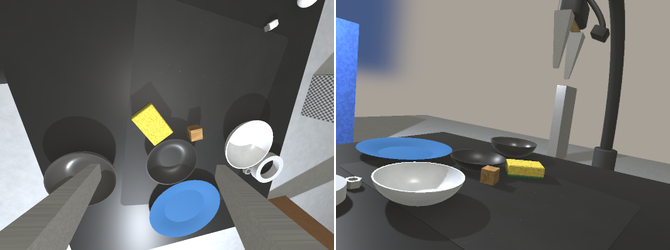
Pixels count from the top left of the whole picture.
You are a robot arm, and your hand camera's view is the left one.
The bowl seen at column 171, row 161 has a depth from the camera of 16.4 inches.
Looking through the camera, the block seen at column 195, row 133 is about 14.6 inches away.
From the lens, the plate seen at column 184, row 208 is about 19.4 inches away.
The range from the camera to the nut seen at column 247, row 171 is 19.7 inches.
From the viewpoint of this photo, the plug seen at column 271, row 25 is 13.6 inches away.
